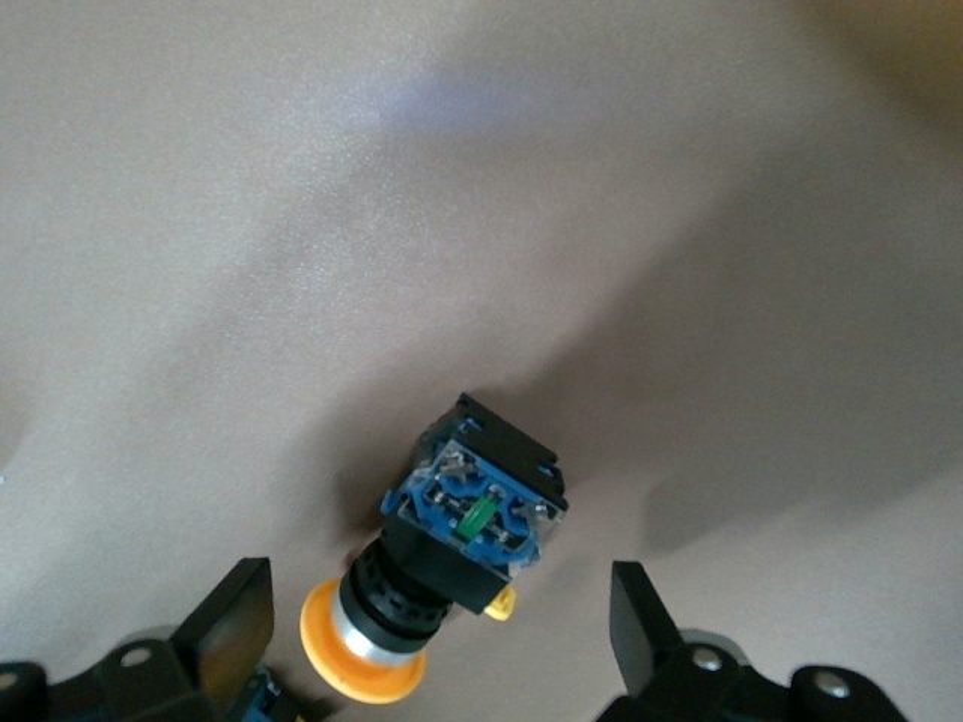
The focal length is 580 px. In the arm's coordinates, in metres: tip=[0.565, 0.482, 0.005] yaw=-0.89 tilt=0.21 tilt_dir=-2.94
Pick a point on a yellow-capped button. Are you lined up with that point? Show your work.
Yellow-capped button: pixel (453, 558)
Going straight down, the gripper lands at: (446, 575)
Error right in the image ≈ 0.005 m
Error up in the image ≈ 0.022 m
Image right, in the arm's axes = (cos(yaw), sin(yaw)) = (cos(-0.89), sin(-0.89)) = (0.629, -0.777)
Image up, in the arm's axes = (-sin(yaw), cos(yaw)) = (0.777, 0.629)
Move = error right * image right + error up * image up = 0.005 * (0.629, -0.777) + 0.022 * (0.777, 0.629) = (0.020, 0.010) m
Target = tip + move = (0.565, 0.482) + (0.020, 0.010) = (0.585, 0.492) m
Length of the move = sqrt(0.020^2 + 0.010^2) = 0.022 m
Lined up (within 0.02 m)? 0.022 >= 0.02, so no
